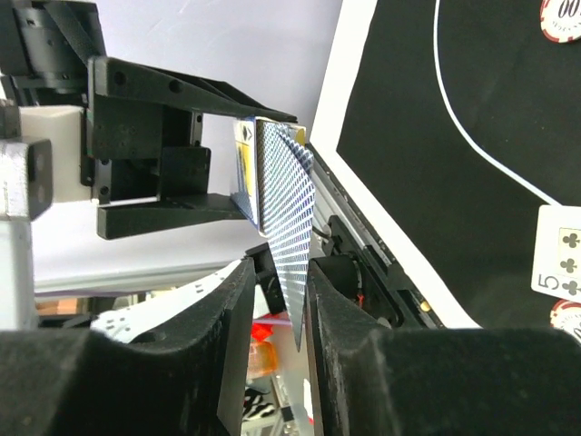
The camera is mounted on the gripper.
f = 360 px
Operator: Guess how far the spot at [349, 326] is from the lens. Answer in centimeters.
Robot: 8.0
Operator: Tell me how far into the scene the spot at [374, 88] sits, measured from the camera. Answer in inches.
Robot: 17.0
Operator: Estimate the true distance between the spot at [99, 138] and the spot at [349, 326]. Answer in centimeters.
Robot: 20.2
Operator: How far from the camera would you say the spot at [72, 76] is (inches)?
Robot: 10.5
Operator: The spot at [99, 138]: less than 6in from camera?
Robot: no
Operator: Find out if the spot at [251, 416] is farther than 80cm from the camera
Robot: yes
